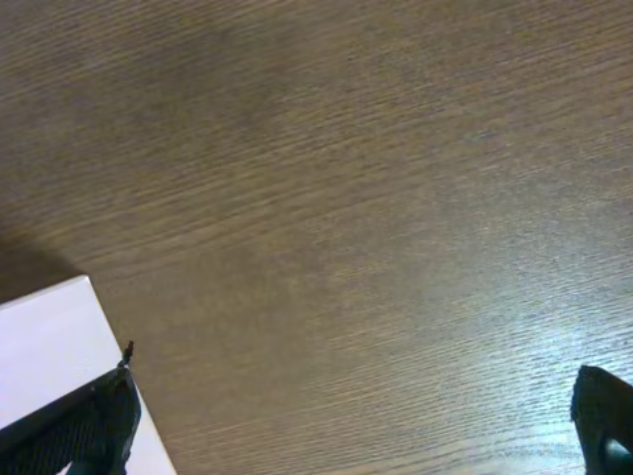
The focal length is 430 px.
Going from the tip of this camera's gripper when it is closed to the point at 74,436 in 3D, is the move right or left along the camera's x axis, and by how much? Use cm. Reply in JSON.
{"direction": "left", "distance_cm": 4.8}

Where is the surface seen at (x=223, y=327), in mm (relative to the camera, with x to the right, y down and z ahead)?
(-51, 50, 239)

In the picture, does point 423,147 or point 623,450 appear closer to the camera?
point 623,450

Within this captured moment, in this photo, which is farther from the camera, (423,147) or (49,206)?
(49,206)

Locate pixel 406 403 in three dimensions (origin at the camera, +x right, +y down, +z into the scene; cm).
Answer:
(5.0, 9.2, 23.4)

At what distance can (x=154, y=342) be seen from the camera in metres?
0.24

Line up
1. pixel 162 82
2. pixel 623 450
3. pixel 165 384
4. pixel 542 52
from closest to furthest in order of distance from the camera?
pixel 623 450
pixel 542 52
pixel 162 82
pixel 165 384

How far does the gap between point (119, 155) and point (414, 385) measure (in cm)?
20.1

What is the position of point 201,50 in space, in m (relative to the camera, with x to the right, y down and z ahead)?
(-0.057, -0.094, 0.218)

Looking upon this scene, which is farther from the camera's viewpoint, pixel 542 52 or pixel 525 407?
pixel 525 407

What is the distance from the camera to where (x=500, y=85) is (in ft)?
0.67

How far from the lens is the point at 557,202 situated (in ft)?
0.69

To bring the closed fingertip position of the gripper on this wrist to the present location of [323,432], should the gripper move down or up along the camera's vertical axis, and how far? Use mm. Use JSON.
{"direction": "down", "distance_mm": 76}

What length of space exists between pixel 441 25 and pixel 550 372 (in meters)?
0.19

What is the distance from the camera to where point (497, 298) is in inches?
8.65

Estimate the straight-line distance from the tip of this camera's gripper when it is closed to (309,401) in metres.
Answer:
0.16

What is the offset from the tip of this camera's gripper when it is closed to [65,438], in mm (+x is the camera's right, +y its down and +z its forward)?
(-48, 0, -20)

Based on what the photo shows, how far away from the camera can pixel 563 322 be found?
0.22 metres

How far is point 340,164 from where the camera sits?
0.22 m

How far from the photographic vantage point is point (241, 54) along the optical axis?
216mm

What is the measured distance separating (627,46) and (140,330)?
0.29 metres

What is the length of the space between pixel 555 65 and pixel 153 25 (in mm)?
200

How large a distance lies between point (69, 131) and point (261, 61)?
0.11 meters

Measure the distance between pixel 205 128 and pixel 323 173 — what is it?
0.214 feet

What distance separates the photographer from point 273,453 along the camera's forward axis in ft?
0.81

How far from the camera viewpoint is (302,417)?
9.54 inches

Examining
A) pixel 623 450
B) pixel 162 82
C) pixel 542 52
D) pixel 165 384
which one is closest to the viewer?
pixel 623 450
